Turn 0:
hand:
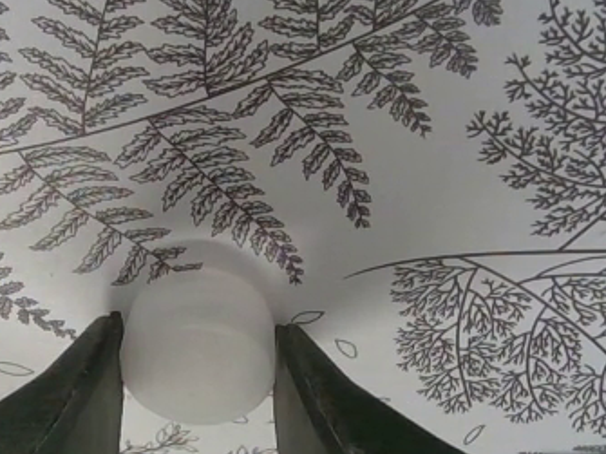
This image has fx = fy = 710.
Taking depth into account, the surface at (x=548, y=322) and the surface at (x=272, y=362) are 2 in apart.
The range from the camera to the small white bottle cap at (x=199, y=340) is 5 in.
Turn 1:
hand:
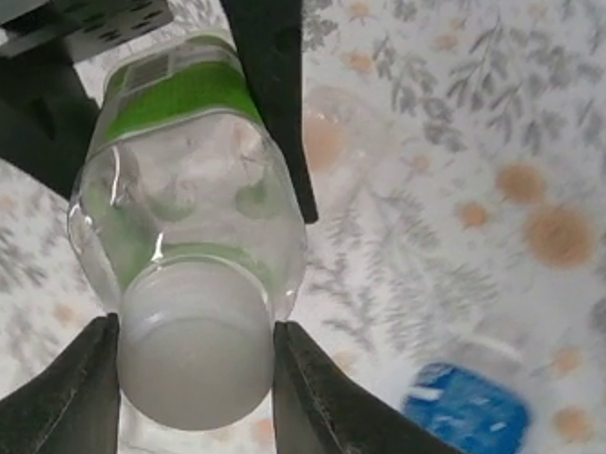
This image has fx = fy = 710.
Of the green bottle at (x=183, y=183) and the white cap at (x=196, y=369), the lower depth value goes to the white cap.
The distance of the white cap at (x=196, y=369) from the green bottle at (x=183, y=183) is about 2 in.
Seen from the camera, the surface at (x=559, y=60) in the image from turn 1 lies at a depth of 21 in.
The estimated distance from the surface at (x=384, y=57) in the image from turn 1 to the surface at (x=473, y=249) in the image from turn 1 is 6 in.
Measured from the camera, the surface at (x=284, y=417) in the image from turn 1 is 5 in away.
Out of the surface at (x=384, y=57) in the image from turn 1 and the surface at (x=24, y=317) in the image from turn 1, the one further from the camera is the surface at (x=384, y=57) in the image from turn 1.
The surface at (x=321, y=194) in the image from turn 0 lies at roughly 5 in from the camera.
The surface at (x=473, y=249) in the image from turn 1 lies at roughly 18 in from the camera.
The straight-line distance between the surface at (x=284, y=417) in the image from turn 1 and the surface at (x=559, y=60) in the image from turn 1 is 18 in.
